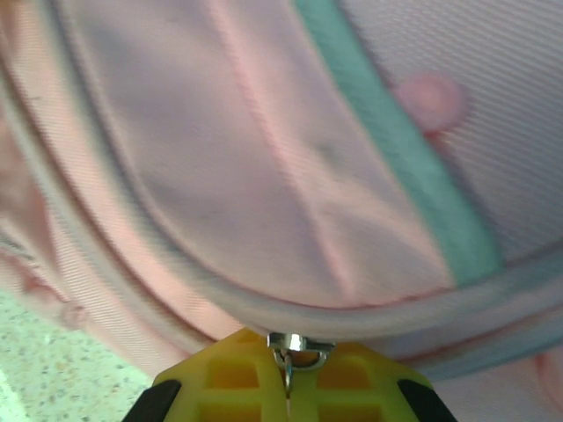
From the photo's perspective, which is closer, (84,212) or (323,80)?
(323,80)

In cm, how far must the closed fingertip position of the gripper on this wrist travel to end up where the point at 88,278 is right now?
6.5

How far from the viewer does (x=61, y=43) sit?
8.2 cm

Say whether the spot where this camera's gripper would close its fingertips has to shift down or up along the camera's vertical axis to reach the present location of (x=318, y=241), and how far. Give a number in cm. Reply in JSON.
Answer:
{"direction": "up", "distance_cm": 2.9}

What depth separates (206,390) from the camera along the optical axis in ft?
0.20

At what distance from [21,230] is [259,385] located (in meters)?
0.10

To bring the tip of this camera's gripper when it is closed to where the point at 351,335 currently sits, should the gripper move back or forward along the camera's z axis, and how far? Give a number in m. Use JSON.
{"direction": "back", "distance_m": 0.019}

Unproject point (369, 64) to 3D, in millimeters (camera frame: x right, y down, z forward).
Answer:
(18, -31, 72)

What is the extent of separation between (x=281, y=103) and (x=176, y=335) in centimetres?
7.0

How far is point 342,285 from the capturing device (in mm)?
75

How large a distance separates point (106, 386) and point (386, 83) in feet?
0.64

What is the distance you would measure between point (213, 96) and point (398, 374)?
0.07 m

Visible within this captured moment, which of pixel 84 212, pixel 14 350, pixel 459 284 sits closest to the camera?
pixel 459 284

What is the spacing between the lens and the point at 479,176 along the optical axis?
0.229 ft

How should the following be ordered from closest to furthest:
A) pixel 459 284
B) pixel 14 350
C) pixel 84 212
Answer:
pixel 459 284, pixel 84 212, pixel 14 350

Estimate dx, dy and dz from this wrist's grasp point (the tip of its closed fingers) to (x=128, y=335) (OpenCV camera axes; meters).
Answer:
(-0.051, 0.004, 0.017)

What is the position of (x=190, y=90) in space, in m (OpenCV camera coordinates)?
(-0.021, -0.029, 0.079)

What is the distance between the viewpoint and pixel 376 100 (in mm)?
71

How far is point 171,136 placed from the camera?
0.08 m

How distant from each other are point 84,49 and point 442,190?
0.289 ft

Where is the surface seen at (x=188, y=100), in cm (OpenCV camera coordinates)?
(-2.2, -2.6, 8.0)

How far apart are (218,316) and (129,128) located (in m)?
0.05

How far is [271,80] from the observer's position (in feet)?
0.25

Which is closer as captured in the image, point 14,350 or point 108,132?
point 108,132

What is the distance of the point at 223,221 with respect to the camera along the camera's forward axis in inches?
3.11

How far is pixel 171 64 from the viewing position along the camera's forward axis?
3.13 inches
